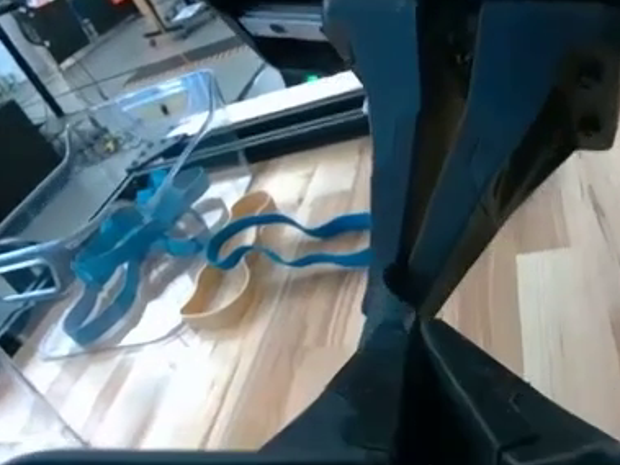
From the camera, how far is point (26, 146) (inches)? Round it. approx. 131 in
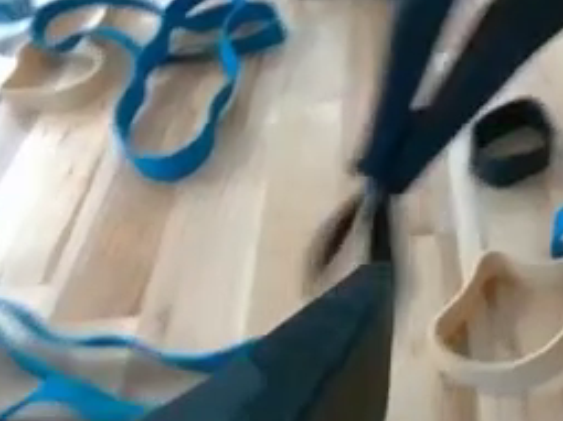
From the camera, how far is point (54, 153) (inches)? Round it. approx. 16 in
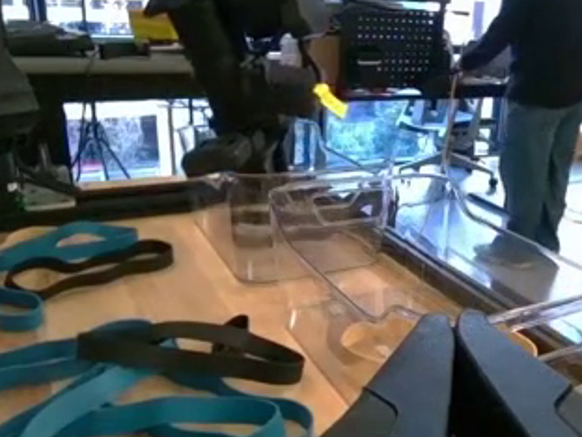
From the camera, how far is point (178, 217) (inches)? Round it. approx. 30 in
